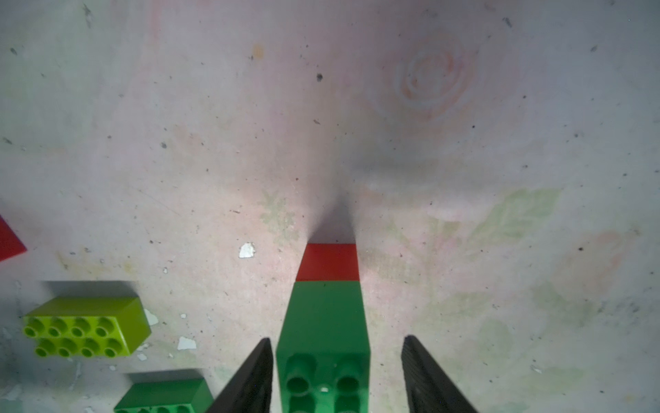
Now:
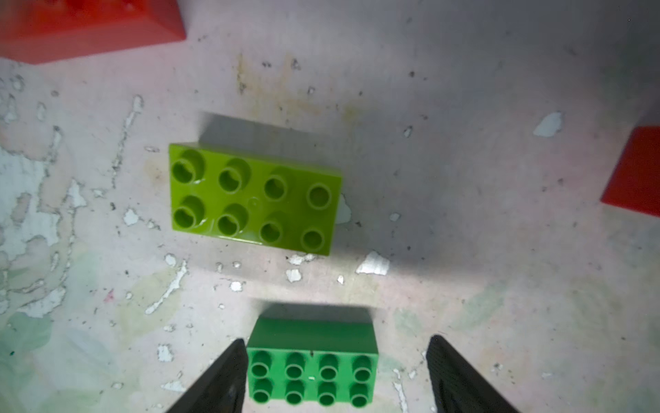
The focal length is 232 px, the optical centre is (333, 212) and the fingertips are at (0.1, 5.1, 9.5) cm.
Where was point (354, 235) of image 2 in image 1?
[165, 329]
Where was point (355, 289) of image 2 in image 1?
[182, 359]
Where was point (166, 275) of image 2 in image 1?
[69, 367]
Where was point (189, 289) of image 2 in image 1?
[87, 373]
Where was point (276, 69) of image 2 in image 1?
[78, 254]
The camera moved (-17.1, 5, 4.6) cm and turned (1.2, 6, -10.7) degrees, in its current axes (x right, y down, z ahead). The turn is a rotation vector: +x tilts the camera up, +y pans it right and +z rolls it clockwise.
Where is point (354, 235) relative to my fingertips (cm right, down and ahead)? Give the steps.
Same point in image 1: (165, 329)
Lens distortion: small
Corrected for the turn = (165, 329) rotated by (-1.2, -6, 10.7) degrees = (101, 307)
Shift in x = 101 - 354 = -253 px
Pixels from centre = 101 - 333 = -232 px
Depth = (focal length * move right - pixels from centre * move ahead) / shift = (232 * (-17.1) - (-232) * 4.6) / (-253) = (-3967.2 - (-1067.2)) / (-253) = -2900 / (-253) = 11.5 cm
Right of the camera: about 1.1 cm
Down from the camera: about 1.0 cm
Offset = (right, down, depth) - fingertips = (1.1, 1.0, 11.5) - (0.1, 5.1, 9.5) = (1.0, -4.1, 2.0) cm
Between the fingers? no
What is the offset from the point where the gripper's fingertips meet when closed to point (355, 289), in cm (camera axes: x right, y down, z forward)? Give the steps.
Same point in image 1: (182, 359)
Lens distortion: small
Corrected for the turn = (182, 359) rotated by (-1.2, -6, 10.7) degrees = (114, 343)
Shift in x = 114 - 355 = -241 px
Pixels from centre = 114 - 333 = -219 px
Depth = (focal length * move right - pixels from centre * move ahead) / shift = (232 * (-17.1) - (-219) * 4.6) / (-241) = (-3967.2 - (-1007.4)) / (-241) = -2959.8 / (-241) = 12.3 cm
Right of the camera: about 1.2 cm
Down from the camera: about 3.8 cm
Offset = (right, down, depth) - fingertips = (1.2, 3.8, 12.3) - (0.1, 5.1, 9.5) = (1.1, -1.3, 2.8) cm
Between the fingers? no
